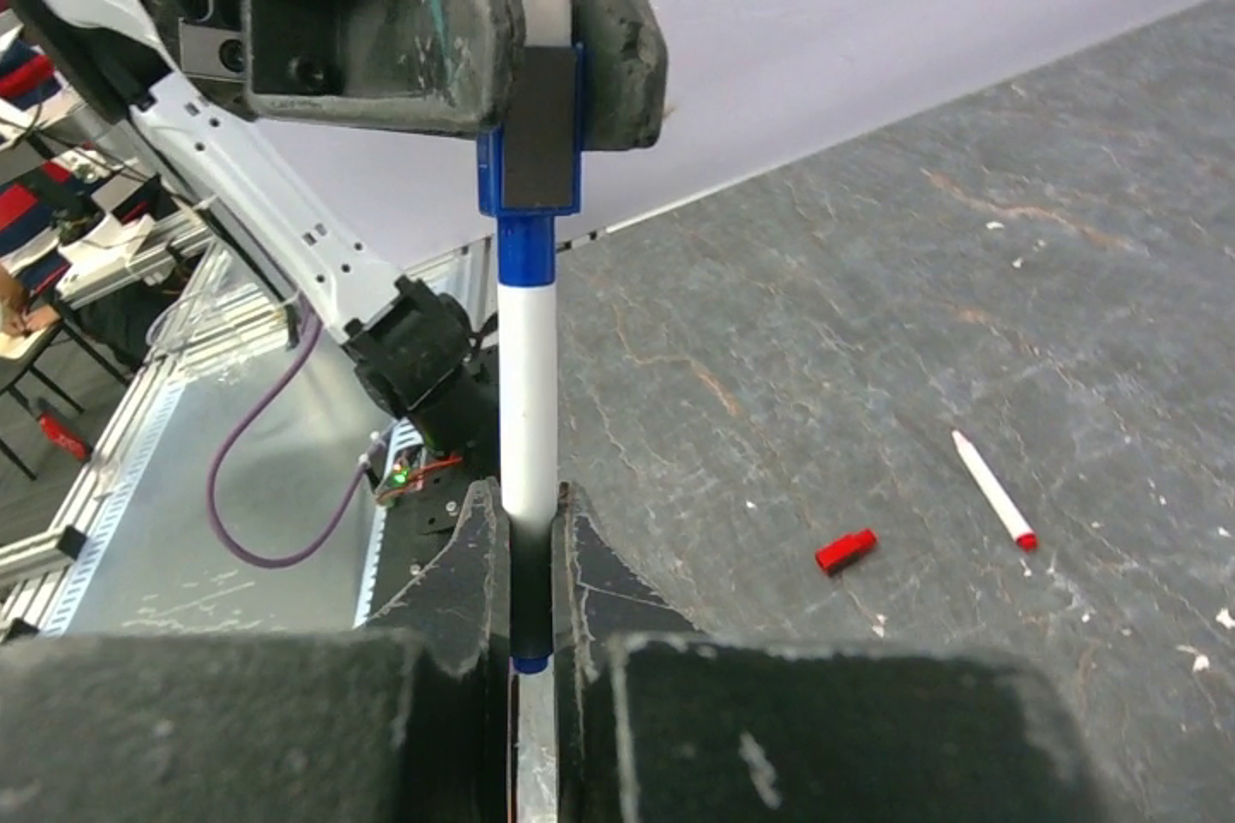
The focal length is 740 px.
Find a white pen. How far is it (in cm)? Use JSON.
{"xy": [990, 487], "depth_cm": 40.4}
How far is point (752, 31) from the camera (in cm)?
69.1
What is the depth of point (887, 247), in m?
0.569
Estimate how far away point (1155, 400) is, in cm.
40.4
